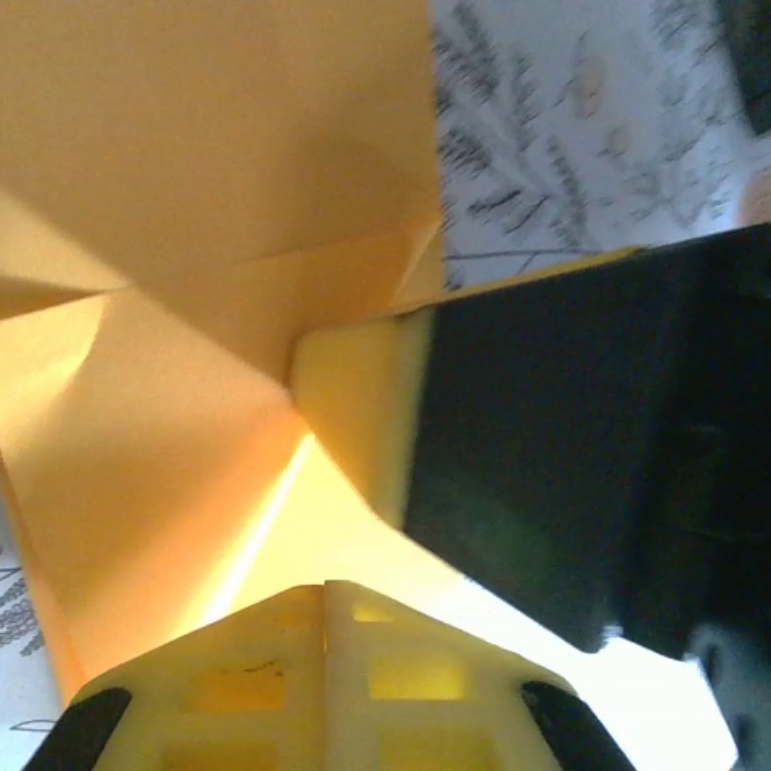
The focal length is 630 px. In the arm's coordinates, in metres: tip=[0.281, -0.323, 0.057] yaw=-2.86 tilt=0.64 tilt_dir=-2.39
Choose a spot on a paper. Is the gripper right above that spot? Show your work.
Paper: at (118, 169)
Where the gripper would land: (221, 533)
Gap right in the image ≈ -0.017 m
Gap up in the image ≈ 0.068 m
Image right, in the arm's axes = (cos(yaw), sin(yaw)) = (cos(-2.86), sin(-2.86)) = (-0.961, -0.278)
Image up, in the arm's axes = (-sin(yaw), cos(yaw)) = (0.278, -0.961)
Move = gap right * image right + gap up * image up = -0.017 * (-0.961, -0.278) + 0.068 * (0.278, -0.961) = (0.035, -0.061) m
Goal = tip + move = (0.281, -0.323) + (0.035, -0.061) = (0.316, -0.384) m
Length of the move = sqrt(0.035^2 + (-0.061)^2) = 0.070 m
Lined up (within 0.02 m)? 0.070 >= 0.02, so no
